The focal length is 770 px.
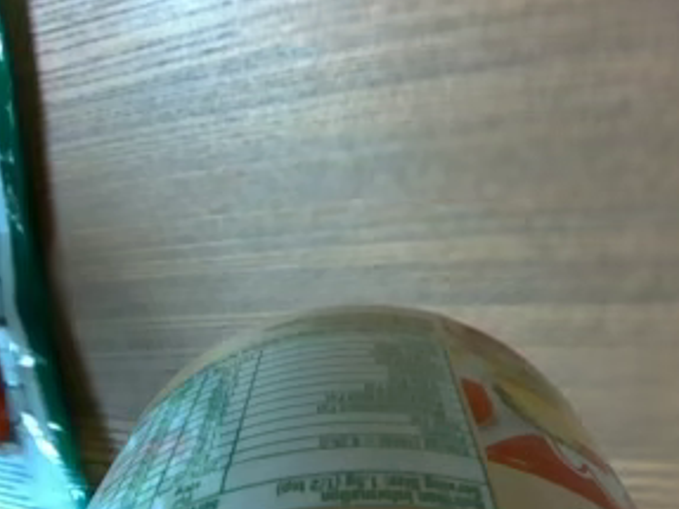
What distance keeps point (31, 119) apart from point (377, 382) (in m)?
0.232

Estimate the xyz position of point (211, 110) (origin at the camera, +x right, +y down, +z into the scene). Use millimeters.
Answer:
(-39, -44, 244)

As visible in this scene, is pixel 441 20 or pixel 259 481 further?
pixel 441 20

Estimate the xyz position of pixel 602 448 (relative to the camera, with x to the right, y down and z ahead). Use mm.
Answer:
(76, 56, 216)

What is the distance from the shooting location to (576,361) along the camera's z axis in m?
0.212

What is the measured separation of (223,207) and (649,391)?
141mm

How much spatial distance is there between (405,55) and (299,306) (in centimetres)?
8.5

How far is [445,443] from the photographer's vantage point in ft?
0.243

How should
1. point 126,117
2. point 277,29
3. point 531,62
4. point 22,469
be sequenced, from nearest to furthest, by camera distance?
point 531,62
point 277,29
point 126,117
point 22,469

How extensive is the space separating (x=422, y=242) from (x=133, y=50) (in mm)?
111

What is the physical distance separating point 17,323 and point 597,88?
0.708ft

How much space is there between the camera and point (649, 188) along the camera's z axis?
192 millimetres

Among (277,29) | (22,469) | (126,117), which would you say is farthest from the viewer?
(22,469)

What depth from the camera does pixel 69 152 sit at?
27.3 cm

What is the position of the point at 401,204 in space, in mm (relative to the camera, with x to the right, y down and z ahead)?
(18, -14, 224)

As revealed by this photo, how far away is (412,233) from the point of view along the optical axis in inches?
8.84

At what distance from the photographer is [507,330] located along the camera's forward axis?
0.219m

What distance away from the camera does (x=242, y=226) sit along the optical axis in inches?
9.85

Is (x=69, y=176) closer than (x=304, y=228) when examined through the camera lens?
No

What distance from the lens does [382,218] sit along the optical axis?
228 millimetres

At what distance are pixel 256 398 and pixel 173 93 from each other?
0.183 metres

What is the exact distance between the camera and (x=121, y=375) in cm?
29.3

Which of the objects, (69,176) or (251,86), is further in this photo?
(69,176)
